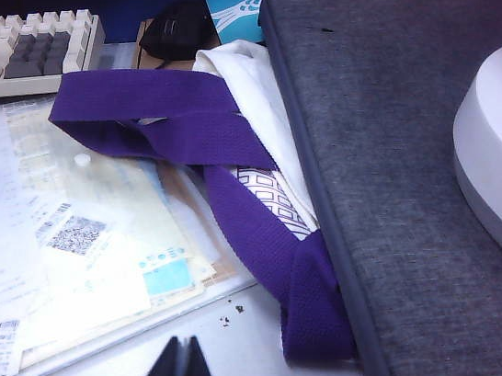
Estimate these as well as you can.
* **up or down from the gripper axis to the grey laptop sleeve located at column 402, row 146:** down
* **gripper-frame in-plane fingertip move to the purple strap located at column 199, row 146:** left by 9 mm and down by 37 mm
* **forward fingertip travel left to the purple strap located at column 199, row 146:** 173 mm
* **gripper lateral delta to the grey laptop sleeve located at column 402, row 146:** right by 112 mm
